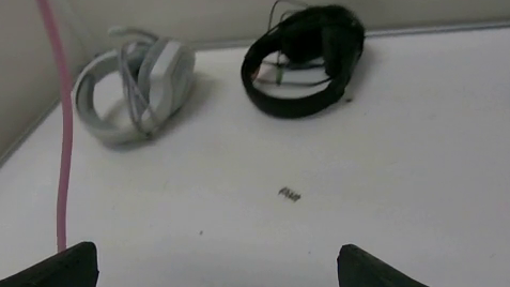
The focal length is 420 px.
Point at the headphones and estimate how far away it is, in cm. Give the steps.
Position in the image: (327, 31)
Opposite edges: (254, 102), (361, 22)
Span in the image = √((361 - 254)² + (102 - 22)²) = 134 px
Actual span ≈ 17.4 cm
Depth = focal length × actual span / span in the image = 420 × 17.4 / 134 = 54.5 cm
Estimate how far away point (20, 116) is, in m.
0.85
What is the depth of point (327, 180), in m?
0.47
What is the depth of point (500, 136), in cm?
43.1
